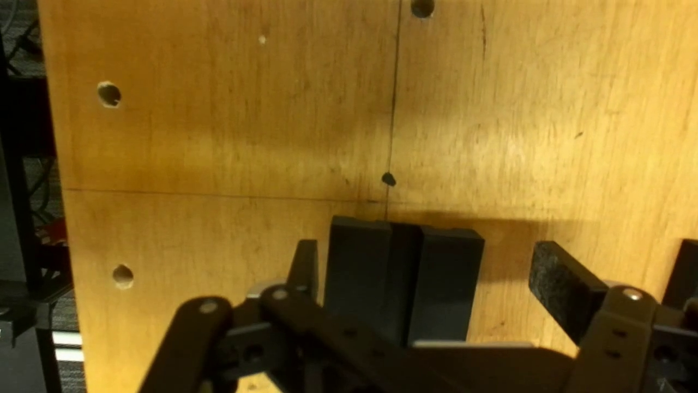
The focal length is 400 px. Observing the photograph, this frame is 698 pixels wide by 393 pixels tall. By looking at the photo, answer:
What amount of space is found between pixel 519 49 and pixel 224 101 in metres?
0.12

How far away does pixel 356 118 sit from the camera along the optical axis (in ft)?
0.55

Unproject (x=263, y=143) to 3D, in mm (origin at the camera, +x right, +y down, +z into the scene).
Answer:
(-37, -24, 170)

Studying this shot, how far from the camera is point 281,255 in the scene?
0.18 meters

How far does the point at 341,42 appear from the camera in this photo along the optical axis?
0.16 m

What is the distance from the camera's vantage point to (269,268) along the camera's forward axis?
0.601 ft

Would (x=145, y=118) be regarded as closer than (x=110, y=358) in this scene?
Yes

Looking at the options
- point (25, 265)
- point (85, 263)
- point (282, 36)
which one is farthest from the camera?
point (25, 265)

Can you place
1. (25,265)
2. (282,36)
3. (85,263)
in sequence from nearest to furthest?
(282,36) < (85,263) < (25,265)

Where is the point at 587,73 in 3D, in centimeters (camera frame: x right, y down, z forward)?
(9.6, -5.1, 16.2)

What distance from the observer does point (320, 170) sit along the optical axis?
0.17 m

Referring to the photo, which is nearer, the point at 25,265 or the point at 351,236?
the point at 351,236

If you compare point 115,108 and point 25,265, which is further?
point 25,265

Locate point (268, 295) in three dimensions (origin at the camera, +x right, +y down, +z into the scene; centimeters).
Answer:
(-2.3, 2.7, 11.2)

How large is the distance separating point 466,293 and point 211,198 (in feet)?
0.39

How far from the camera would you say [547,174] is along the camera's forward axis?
0.565 feet

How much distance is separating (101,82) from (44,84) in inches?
12.02

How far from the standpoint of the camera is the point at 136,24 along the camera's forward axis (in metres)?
0.16

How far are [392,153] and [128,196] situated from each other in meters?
0.12

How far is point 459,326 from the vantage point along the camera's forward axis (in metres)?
0.17

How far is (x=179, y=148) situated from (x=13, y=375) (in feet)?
0.85

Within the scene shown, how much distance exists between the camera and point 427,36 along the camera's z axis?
6.27 inches

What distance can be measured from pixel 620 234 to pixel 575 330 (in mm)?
70
